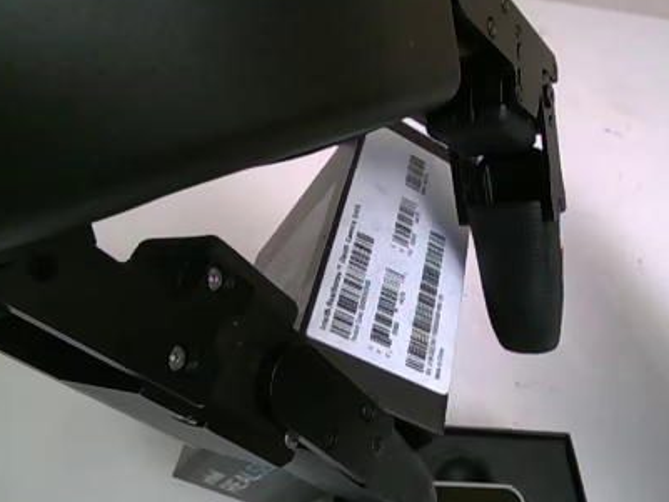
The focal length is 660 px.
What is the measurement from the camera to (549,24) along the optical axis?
516 mm

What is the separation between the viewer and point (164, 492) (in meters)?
0.250

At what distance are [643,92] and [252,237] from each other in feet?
1.056

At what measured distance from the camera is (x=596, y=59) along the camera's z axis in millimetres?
487

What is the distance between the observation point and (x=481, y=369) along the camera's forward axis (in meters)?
0.296

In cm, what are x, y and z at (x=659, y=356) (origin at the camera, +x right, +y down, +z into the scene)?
(16.0, 5.2, 30.6)

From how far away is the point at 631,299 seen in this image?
1.080ft

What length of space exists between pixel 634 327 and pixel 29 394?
0.899 ft

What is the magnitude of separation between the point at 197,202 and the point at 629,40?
15.28 inches

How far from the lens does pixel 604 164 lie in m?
0.402

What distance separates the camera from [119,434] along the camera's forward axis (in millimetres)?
261

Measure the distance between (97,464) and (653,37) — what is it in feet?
1.691

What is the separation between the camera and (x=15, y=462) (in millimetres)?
251

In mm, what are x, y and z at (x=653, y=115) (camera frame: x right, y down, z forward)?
(227, -97, 444)

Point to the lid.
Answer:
(371,289)
